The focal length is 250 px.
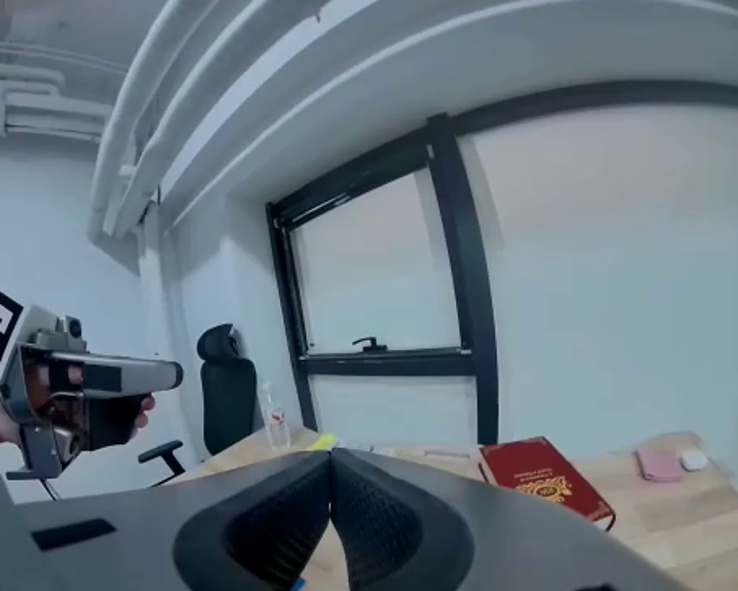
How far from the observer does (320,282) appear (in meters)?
1.249

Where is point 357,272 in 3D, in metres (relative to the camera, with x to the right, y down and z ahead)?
(-0.052, -0.107, 1.143)

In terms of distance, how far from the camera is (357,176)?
1048mm

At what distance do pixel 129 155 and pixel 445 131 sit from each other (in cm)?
192.1

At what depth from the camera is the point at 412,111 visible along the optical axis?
32.75 inches

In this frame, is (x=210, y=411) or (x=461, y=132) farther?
(x=210, y=411)

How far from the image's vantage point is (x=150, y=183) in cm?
92.8

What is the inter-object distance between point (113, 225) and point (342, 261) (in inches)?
63.31

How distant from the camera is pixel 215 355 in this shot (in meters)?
1.021

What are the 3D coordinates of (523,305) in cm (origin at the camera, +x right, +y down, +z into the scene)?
(55.4, 2.4, 82.6)

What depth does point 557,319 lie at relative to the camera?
770 mm

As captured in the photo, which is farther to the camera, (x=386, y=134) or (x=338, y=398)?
(x=338, y=398)

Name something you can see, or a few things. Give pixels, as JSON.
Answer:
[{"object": "blue pen", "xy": [295, 586]}]

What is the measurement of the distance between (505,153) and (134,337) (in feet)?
7.371

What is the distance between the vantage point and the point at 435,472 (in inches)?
3.04

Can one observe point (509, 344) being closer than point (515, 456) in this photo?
No

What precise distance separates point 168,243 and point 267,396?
4.783ft

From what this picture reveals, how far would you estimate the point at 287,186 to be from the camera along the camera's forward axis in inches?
46.31
